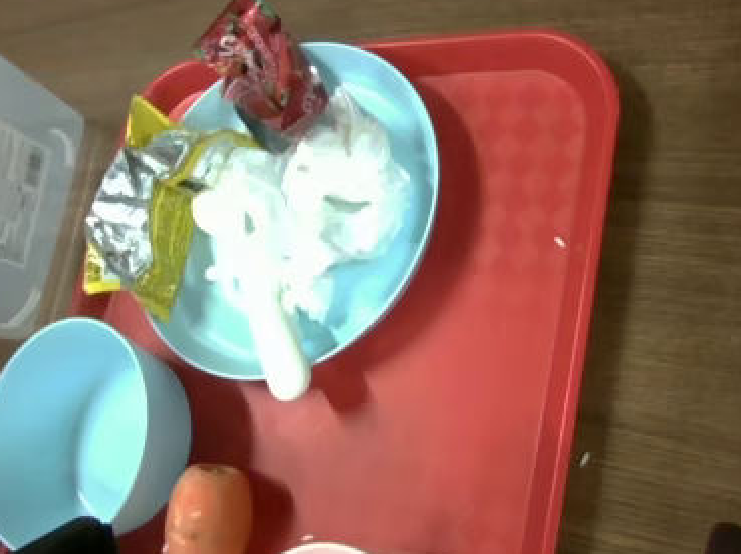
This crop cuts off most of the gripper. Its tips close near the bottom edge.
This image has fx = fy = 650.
Q: Looking at the image, is the orange carrot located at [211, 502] situated on the gripper's left or right?
A: left
Q: What is the fingertip distance to the red tray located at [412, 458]? I need it in centimeters.
A: about 20.2 cm
Q: Left or right: which way must the jaws travel to line up with the glossy round plate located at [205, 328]?
A: left
